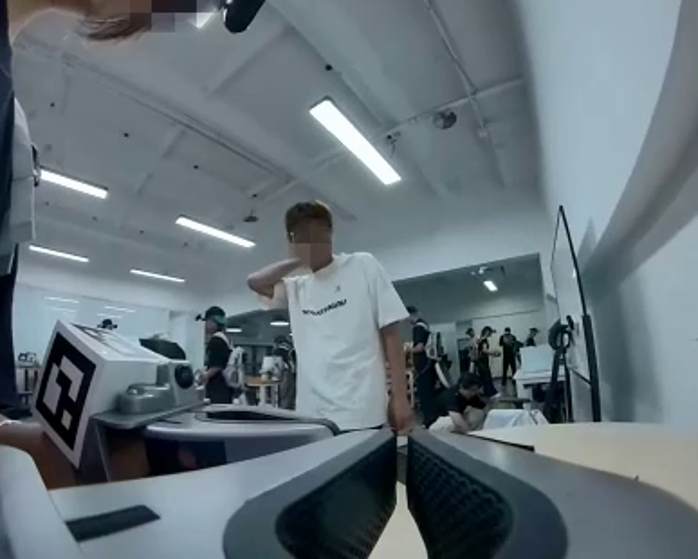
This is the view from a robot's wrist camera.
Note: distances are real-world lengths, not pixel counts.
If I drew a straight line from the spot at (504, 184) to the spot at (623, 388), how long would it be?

About 2.74 metres apart.

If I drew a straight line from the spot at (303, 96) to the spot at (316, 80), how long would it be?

About 0.22 metres apart.

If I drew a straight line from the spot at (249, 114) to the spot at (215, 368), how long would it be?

About 2.45 metres apart.

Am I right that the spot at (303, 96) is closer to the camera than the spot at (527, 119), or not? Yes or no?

No.

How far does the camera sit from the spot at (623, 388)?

Somewhere near 1.08 metres.

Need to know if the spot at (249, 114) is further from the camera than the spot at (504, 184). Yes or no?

No.

